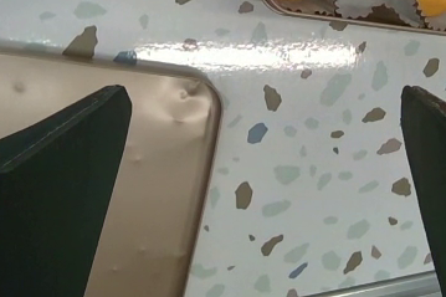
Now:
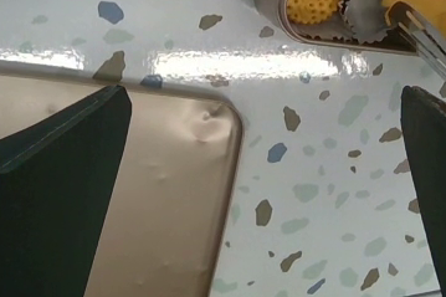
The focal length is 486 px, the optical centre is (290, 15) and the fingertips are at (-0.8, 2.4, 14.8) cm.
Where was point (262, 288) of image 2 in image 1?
[243, 273]
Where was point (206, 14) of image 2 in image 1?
out of view
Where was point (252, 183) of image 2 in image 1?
[231, 165]
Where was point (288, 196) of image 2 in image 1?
[269, 179]
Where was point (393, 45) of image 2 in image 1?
[377, 20]
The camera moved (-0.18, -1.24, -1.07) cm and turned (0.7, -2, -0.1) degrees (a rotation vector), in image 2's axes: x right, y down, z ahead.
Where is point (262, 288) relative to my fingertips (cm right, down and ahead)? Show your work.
Match in image 1: (243, 273)
Lens distortion: small
Corrected for the turn = (243, 273) rotated by (-0.7, 2, 0.1) degrees = (259, 280)
Disparity in y = 280 - 288 = -8 px, too small to triangulate
Depth by eye ≈ 35.2 cm
Right of the camera ≈ -2.0 cm
Down from the camera ≈ 20.0 cm
Offset = (right, down, depth) - fingertips = (-2.0, 20.0, 35.2) - (-0.8, 2.4, 14.8) = (-1.2, 17.6, 20.4) cm
If I closed now, would that point be between the fingertips? no
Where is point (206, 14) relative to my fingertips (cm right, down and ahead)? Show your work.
Match in image 1: out of view, so can't triangulate
Depth by eye ≈ 30.5 cm
Right of the camera = (x - centre x) × depth / focal length = (206 - 290) × 30.5 / 486 = -5.3 cm
Down from the camera = (y - centre y) × depth / focal length = (14 - 15) × 30.5 / 486 = -0.1 cm
Offset = (right, down, depth) - fingertips = (-5.3, -0.1, 30.5) - (-0.8, 2.4, 14.8) = (-4.5, -2.5, 15.7) cm
If I closed now, would that point be between the fingertips? no
